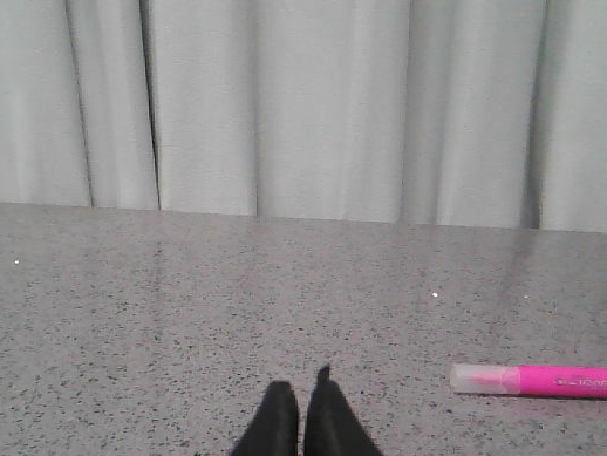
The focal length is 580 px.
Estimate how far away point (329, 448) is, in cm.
8.6
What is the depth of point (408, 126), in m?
0.625
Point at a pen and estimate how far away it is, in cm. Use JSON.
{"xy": [568, 382], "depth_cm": 31.3}
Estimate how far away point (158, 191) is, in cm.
63.7
